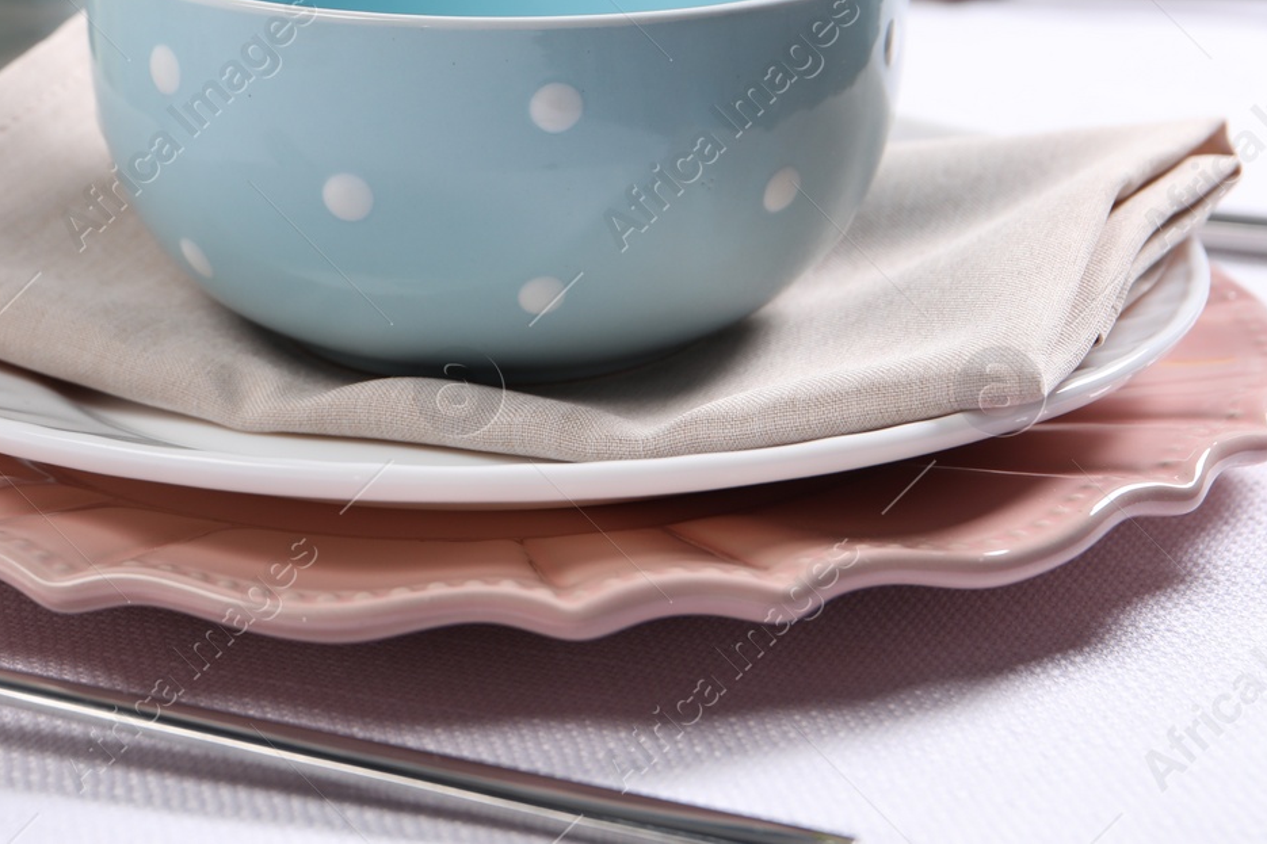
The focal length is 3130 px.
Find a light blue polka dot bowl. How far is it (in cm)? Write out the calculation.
Pixel: (499, 102)
Edge pixels: (102, 107), (889, 88)
Apparent span = sqrt((889 - 102)**2 + (107 - 88)**2) = 787 px
Real span ~ 12.9 cm
Distance from the camera = focal length * real span / apparent span = 3130 * 12.9 / 787 = 51.3 cm
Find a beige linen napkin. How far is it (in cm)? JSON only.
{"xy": [777, 374], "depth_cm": 51.6}
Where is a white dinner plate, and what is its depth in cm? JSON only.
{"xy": [395, 468], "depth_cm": 47.5}
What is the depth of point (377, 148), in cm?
50.5
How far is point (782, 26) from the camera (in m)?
0.501
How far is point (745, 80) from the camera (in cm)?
50.1
